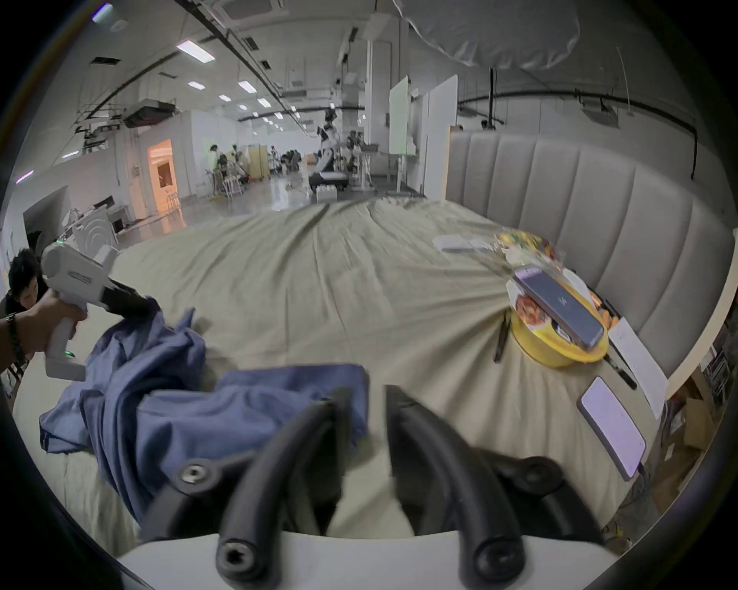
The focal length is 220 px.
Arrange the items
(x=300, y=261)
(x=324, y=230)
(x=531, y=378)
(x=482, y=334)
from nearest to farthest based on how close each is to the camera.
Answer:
1. (x=531, y=378)
2. (x=482, y=334)
3. (x=300, y=261)
4. (x=324, y=230)

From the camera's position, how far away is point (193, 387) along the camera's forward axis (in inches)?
7.25

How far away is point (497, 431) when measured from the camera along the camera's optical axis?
0.550 ft

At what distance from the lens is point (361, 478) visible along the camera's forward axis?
14.2 centimetres

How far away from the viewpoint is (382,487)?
13.4cm

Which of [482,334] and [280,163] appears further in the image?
[280,163]

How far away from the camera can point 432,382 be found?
0.726 ft

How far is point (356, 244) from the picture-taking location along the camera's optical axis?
49.6 centimetres

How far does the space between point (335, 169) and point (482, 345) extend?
431.0 centimetres

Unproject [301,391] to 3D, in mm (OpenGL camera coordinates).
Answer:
(-69, -98, -203)

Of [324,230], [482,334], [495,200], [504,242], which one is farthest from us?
[495,200]

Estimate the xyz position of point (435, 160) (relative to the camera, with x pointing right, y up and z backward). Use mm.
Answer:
(901, 1826, -2516)

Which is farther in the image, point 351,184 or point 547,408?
point 351,184

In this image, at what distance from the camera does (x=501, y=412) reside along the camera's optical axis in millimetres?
184

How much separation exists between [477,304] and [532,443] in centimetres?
22.4

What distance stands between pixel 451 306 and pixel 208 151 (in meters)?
7.777

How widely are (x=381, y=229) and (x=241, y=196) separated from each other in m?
5.143

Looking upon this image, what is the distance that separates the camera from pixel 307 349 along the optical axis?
0.255 meters

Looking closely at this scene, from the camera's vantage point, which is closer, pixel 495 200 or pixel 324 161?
pixel 495 200

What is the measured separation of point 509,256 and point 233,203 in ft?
15.880

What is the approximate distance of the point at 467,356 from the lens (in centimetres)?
24.5

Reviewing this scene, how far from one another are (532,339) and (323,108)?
25.086 feet

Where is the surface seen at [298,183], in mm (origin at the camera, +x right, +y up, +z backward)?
(-1692, 2654, -4591)
